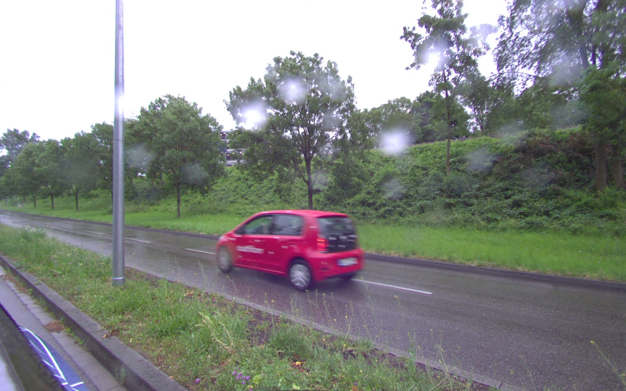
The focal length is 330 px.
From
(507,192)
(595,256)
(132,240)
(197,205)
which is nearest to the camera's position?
(595,256)

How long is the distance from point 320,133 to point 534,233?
31.7 feet

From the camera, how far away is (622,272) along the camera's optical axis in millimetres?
6976

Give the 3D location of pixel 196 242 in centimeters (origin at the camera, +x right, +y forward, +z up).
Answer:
(-602, 1759, -252)

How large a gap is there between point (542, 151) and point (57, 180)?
54.7 meters

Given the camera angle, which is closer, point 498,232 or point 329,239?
point 329,239

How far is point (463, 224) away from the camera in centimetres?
1473

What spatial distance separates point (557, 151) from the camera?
17.4 metres

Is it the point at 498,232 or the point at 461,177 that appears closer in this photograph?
the point at 498,232

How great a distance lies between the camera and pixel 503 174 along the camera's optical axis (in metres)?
17.6

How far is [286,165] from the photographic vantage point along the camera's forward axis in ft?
60.4

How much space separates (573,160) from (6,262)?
74.2 feet

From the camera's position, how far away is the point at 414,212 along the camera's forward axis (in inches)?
711

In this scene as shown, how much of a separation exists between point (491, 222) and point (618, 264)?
6868mm

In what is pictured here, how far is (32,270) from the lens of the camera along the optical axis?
6179 mm

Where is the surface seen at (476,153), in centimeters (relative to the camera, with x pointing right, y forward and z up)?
(1079, 2085, 257)

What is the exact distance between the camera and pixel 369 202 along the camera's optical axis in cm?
2091

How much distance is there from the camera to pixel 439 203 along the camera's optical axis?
58.0ft

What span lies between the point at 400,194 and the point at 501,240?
372 inches

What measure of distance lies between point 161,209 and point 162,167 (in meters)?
10.4

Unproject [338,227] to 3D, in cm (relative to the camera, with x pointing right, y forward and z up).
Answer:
(52, 561, -56)

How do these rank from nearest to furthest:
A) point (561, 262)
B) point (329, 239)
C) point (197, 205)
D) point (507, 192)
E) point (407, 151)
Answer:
point (329, 239)
point (561, 262)
point (507, 192)
point (407, 151)
point (197, 205)

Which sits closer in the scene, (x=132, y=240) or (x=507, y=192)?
(x=132, y=240)
